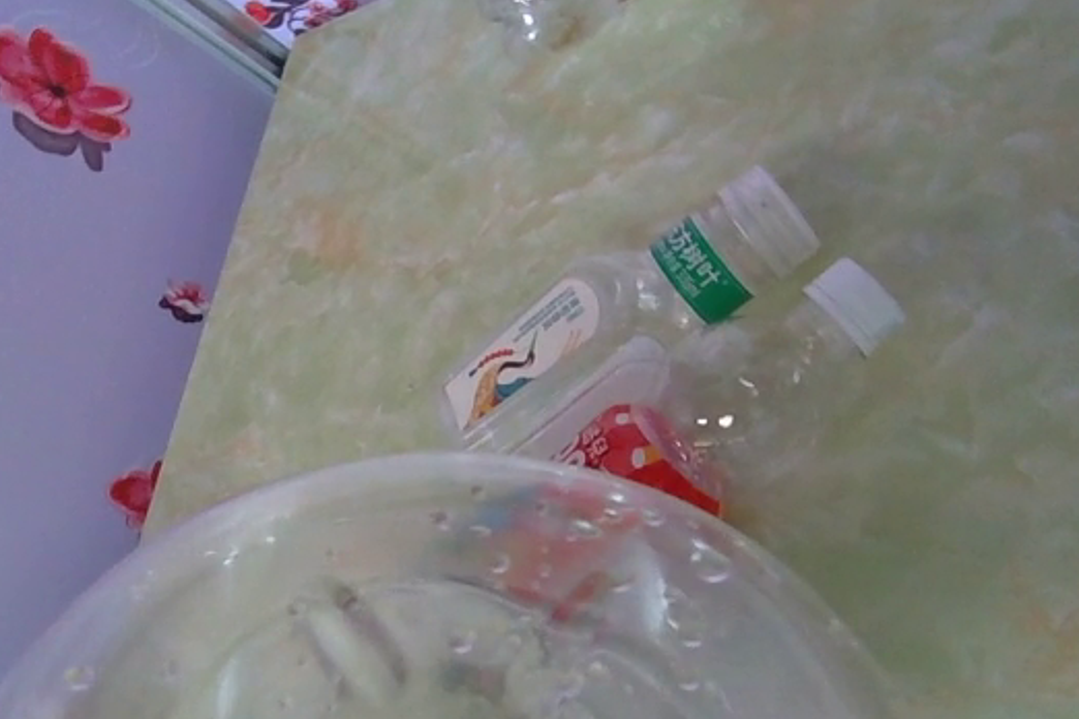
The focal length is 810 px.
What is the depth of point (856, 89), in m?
0.317
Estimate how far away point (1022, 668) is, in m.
0.237
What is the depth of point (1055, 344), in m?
0.251
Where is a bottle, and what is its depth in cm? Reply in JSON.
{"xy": [747, 238], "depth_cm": 28.8}
